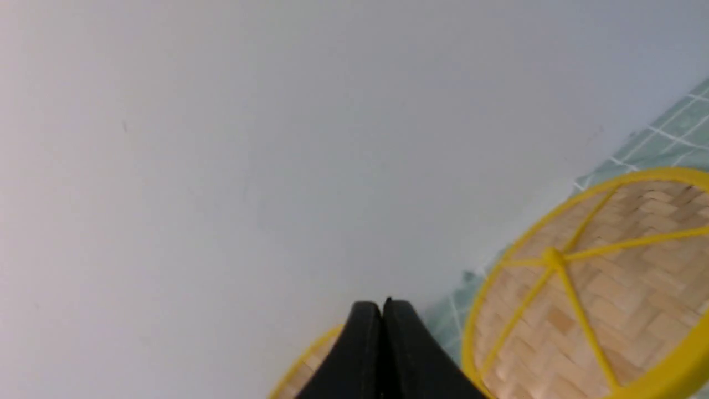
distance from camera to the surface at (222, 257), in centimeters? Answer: Approximately 52 centimeters.
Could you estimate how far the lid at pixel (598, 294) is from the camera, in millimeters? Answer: Its depth is about 364 millimeters.
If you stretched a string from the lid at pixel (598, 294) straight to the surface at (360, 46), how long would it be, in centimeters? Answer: They're about 28 centimeters apart.
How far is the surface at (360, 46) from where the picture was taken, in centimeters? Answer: Approximately 44 centimeters.
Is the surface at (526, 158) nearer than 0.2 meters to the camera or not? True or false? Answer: false
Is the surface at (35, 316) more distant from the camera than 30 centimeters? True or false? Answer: true
